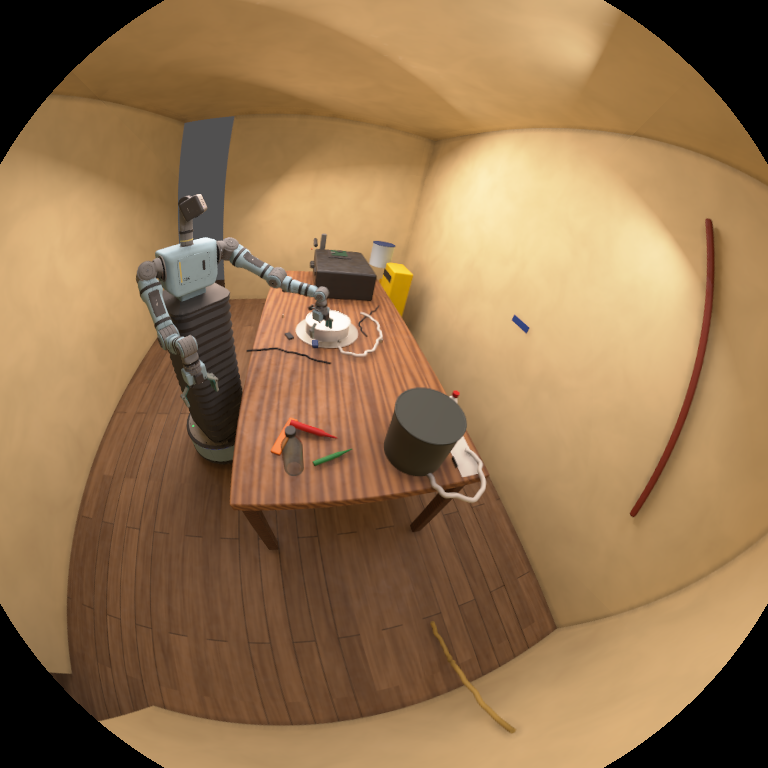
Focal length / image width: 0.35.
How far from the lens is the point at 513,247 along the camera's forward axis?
1608 mm

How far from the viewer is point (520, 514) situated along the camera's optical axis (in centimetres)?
157.3

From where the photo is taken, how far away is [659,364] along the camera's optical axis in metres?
0.74

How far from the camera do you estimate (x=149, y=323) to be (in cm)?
209.7

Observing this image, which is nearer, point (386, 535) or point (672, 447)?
point (672, 447)

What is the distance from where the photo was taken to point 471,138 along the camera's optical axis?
5.780ft

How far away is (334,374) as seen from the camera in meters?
1.29

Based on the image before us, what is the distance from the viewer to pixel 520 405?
1662 mm

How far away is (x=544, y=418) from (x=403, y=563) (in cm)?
123.7

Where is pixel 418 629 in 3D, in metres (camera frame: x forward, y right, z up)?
(1.021, 0.190, -1.355)

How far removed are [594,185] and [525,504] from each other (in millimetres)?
2084

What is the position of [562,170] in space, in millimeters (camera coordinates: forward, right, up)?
(1028, 1133, 1356)

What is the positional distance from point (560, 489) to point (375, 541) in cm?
117.0

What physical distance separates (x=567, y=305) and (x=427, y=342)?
71.35 inches

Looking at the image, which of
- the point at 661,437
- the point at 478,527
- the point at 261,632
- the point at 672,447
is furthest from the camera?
the point at 478,527

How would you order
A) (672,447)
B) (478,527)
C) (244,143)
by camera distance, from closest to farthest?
(672,447) < (478,527) < (244,143)

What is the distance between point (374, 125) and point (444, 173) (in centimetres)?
108.9

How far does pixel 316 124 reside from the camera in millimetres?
1981

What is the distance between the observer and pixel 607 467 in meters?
0.99

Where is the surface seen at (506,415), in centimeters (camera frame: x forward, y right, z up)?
(179.5, 89.2, -22.9)

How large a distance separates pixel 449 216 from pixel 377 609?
10.896 ft

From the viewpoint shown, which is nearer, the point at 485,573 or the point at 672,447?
the point at 672,447

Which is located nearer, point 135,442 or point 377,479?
point 377,479
